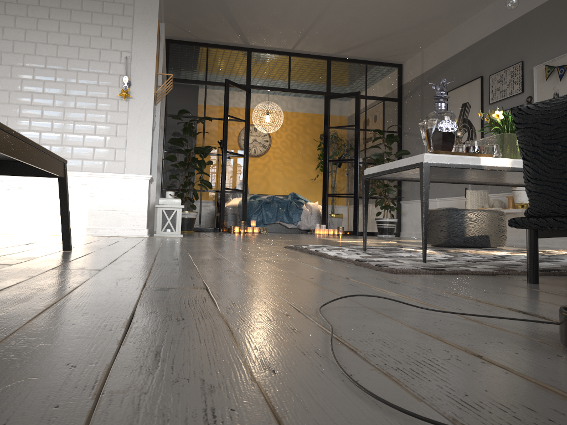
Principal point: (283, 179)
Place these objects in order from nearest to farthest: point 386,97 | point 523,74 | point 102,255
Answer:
point 102,255
point 523,74
point 386,97

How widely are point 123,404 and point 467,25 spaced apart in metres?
7.15

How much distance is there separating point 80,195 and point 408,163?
337cm

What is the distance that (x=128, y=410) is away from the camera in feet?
1.43

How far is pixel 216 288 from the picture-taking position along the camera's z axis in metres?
1.27

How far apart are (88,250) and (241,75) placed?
570 cm

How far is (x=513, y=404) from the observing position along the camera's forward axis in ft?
1.59

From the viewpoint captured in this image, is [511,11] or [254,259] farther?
[511,11]

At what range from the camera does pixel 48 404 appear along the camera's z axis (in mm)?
449

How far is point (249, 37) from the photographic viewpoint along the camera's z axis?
7.54m

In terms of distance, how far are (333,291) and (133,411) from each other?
896 mm

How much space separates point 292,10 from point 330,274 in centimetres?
546

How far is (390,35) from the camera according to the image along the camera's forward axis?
287 inches

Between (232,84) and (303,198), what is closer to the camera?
(232,84)

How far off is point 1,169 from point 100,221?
7.55 ft

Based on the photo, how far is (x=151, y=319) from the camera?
33.2 inches

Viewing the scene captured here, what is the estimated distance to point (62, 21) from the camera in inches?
184

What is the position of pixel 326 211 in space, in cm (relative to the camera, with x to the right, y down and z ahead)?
(70, 53, 800)

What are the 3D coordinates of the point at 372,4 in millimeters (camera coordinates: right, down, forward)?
(1145, -2240, 6272)

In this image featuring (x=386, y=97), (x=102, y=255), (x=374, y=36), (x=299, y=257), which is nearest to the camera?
(x=102, y=255)

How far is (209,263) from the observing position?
201 centimetres

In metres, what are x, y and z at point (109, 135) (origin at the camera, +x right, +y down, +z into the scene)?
(-1.66, -0.41, 4.69)
